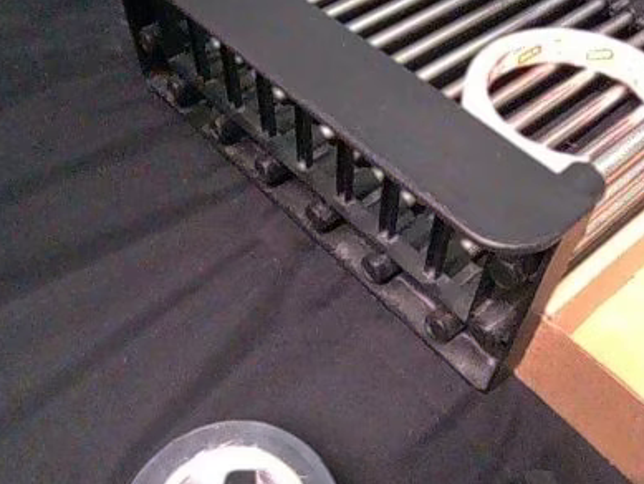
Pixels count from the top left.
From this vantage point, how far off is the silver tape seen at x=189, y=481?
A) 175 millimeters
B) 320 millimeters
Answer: A
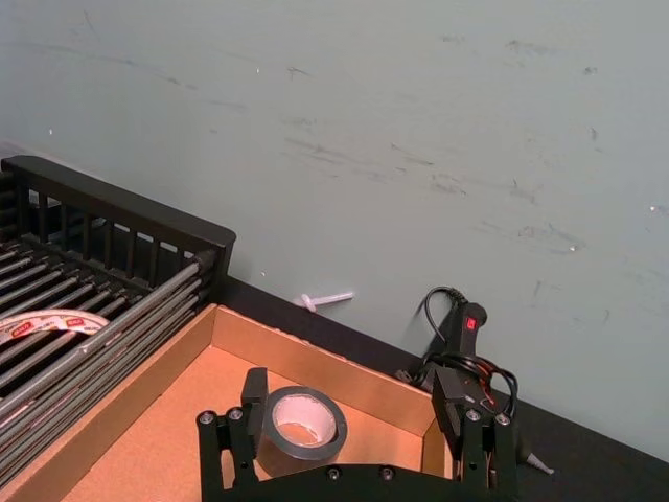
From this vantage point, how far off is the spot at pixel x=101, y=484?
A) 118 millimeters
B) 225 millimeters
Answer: B
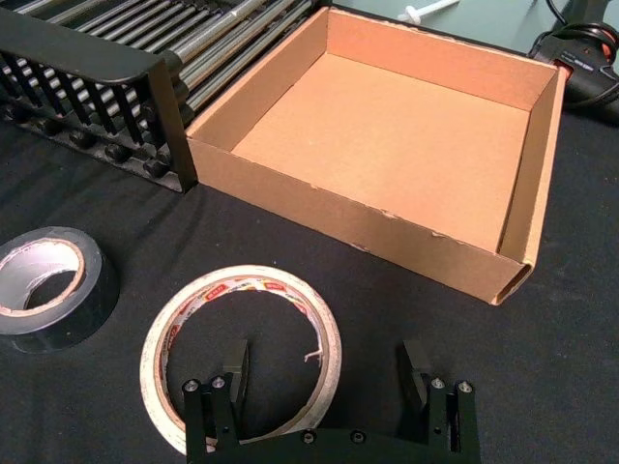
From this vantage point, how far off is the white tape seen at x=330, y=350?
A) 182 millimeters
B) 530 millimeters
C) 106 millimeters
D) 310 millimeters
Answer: A
